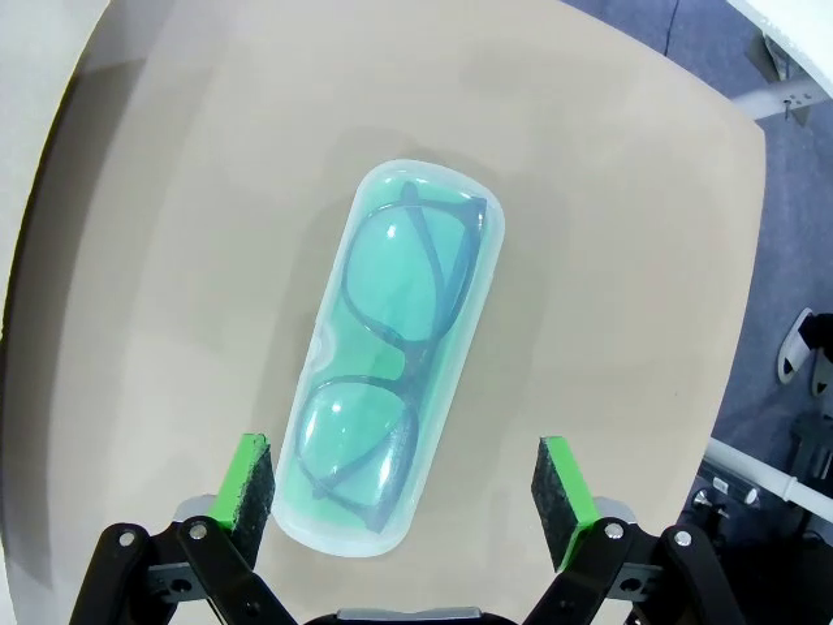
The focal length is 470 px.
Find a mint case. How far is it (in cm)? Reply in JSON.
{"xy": [396, 358], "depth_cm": 18.3}
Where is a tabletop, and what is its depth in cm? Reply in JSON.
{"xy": [156, 327], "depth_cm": 18.4}
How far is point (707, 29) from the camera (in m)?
1.098
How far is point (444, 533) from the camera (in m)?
0.216
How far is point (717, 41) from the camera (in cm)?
110.9
